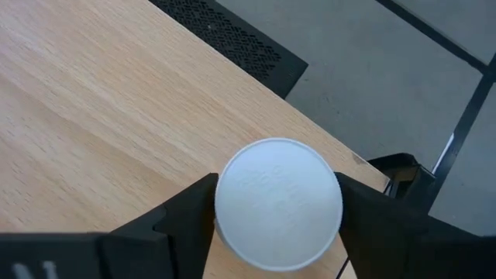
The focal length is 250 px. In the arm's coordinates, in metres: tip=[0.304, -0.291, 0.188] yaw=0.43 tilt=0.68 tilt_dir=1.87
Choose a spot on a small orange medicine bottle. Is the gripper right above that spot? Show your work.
Small orange medicine bottle: pixel (278, 203)
Going straight down, the gripper lands at: (275, 183)
Offset right in the picture ~ -0.005 m
Offset up in the picture ~ -0.010 m
Picture right, in the arm's axes = (cos(yaw), sin(yaw)) = (cos(0.43), sin(0.43)) = (0.909, 0.417)
Picture up, in the arm's axes = (-sin(yaw), cos(yaw)) = (-0.417, 0.909)
Move = offset right * picture right + offset up * picture up = -0.005 * (0.909, 0.417) + (-0.010) * (-0.417, 0.909) = (0.000, -0.011) m
Goal = tip + move = (0.304, -0.291) + (0.000, -0.011) = (0.304, -0.302) m
Length of the move = sqrt(0.000**2 + (-0.011)**2) = 0.011 m
Lined up (within 0.02 m)? 0.011 < 0.02, so yes
